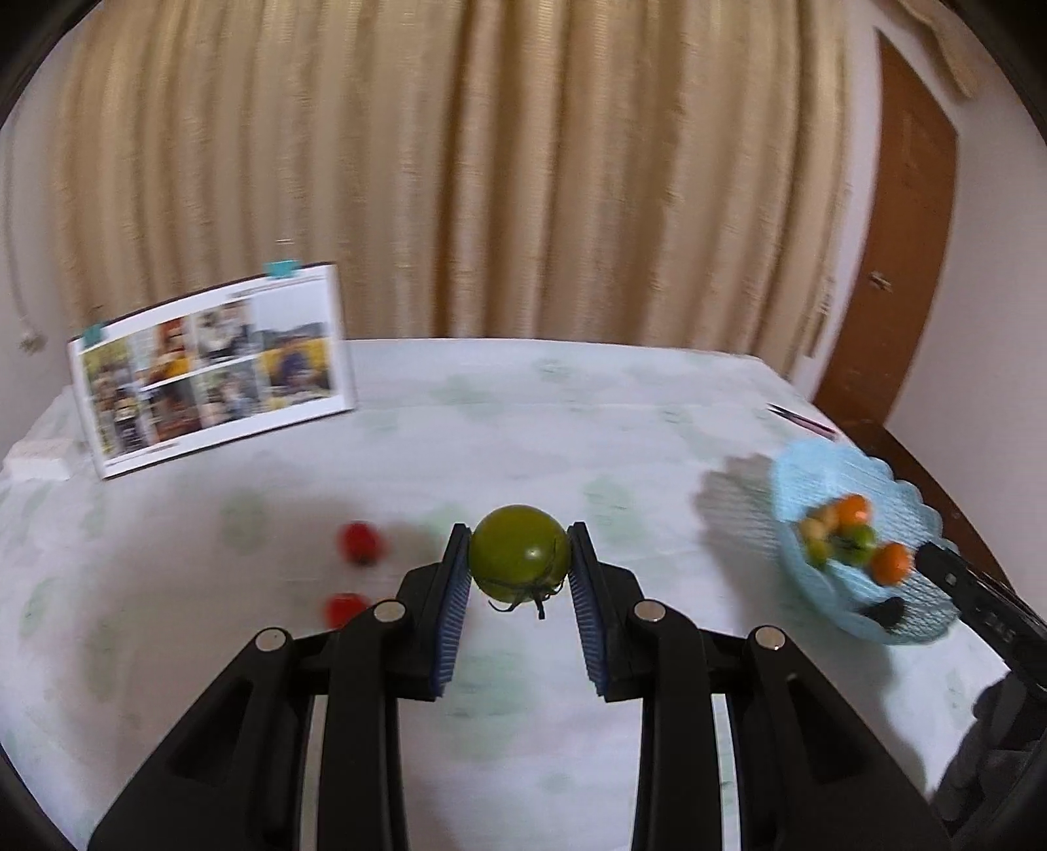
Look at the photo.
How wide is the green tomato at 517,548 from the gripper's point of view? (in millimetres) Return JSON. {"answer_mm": 28}
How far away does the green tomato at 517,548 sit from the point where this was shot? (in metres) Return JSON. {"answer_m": 0.103}
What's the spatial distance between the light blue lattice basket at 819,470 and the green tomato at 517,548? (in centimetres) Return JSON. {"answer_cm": 33.4}
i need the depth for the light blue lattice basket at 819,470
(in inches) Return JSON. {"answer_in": 11.5}
